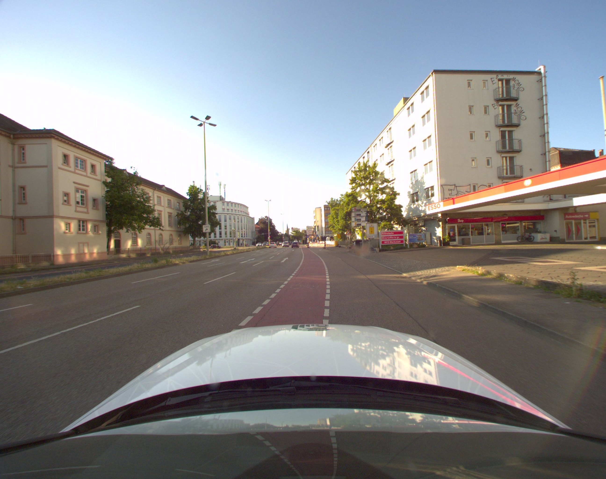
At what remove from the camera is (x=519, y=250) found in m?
15.6

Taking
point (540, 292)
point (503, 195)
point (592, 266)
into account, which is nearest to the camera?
point (540, 292)

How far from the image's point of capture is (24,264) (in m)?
22.2

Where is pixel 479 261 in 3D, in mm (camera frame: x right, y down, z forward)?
(8829, 1176, 11633)

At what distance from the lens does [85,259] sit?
2542 cm

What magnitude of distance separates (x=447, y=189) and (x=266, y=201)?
54.1 metres

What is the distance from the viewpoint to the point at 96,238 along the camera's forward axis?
26.9 metres

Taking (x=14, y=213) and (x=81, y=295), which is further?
(x=14, y=213)

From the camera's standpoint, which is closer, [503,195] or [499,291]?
[499,291]

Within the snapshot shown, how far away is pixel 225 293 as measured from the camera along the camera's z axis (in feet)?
22.5

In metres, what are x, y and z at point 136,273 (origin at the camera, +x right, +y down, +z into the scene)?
(-9.16, 1.87, 12.17)

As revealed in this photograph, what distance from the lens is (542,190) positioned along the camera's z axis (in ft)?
43.7

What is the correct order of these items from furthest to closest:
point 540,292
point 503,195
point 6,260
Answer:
point 6,260, point 503,195, point 540,292

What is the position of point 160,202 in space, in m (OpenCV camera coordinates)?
(-29.99, -7.15, 46.29)

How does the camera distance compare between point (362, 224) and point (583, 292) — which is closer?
point (583, 292)

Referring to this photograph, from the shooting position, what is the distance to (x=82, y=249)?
25.1 meters

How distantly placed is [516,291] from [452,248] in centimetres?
1705

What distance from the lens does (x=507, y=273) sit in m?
7.82

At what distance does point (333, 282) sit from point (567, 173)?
45.2 feet

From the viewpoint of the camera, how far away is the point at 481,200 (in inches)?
668

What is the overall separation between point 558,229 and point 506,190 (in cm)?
1571

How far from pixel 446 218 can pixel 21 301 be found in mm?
28666

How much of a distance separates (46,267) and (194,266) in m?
16.6
